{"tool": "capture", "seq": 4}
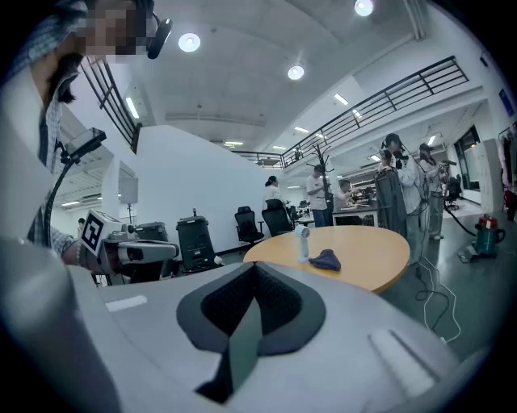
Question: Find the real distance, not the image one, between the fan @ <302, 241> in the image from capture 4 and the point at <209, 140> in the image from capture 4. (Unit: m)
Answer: 7.2 metres.

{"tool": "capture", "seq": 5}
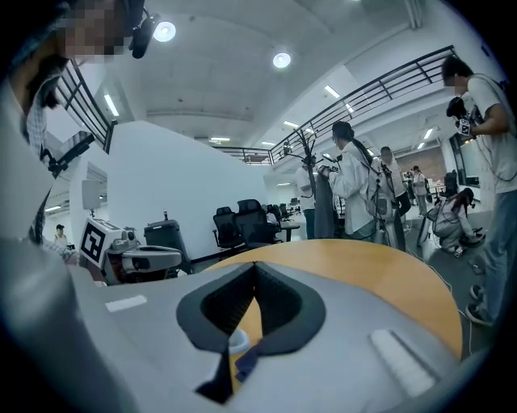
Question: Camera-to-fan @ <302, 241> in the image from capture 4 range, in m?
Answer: 0.5 metres.

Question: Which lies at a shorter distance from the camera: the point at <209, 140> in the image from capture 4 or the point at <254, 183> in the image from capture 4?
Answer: The point at <254, 183> in the image from capture 4.

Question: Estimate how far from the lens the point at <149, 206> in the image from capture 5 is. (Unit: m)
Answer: 1.8 metres.

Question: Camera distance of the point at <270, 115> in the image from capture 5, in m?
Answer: 4.4 metres.

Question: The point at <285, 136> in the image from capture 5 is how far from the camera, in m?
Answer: 6.6 metres.

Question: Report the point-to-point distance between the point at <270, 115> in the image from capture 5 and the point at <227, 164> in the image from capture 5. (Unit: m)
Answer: 3.4 metres.

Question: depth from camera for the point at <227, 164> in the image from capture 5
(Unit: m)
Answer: 2.9 metres.

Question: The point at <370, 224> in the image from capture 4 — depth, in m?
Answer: 2.1 metres.

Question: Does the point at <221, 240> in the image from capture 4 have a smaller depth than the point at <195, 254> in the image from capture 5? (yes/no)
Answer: No.

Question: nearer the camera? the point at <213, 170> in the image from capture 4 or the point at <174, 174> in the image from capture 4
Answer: The point at <174, 174> in the image from capture 4.

